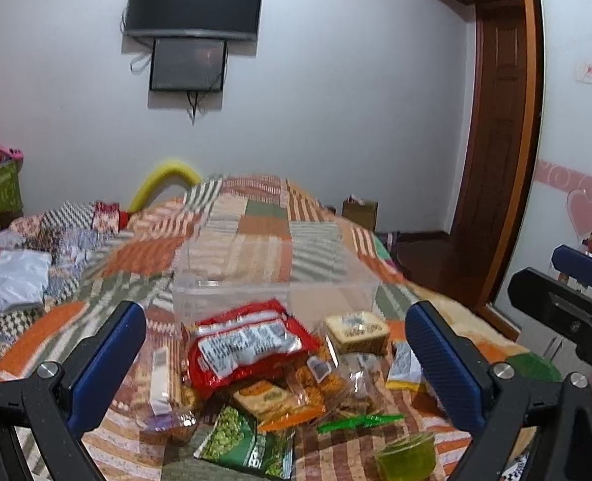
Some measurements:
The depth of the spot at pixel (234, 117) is 64 inches.
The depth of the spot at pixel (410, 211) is 91 inches.
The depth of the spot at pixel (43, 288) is 23 inches.
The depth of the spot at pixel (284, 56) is 62 inches.
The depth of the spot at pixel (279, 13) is 57 inches.
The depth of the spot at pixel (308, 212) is 34 inches.
